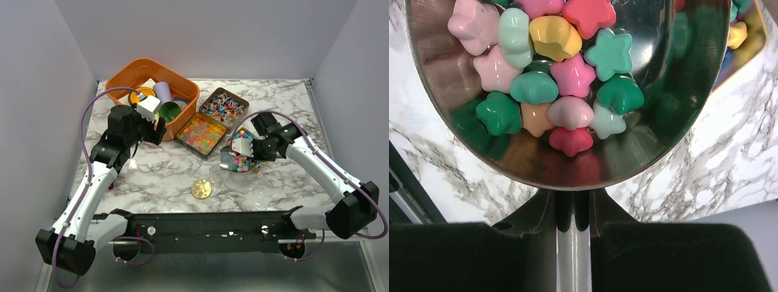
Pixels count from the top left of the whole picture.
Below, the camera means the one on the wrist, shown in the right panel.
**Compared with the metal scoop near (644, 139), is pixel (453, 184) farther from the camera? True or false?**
true

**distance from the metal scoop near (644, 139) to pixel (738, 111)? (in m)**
Estimated: 0.286 metres.

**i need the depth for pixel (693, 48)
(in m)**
Roughly 0.110 metres from the viewpoint.

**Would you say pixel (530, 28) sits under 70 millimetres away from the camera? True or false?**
false

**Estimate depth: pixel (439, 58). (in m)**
I'd estimate 0.098 metres.

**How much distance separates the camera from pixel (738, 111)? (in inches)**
13.1 inches from the camera.

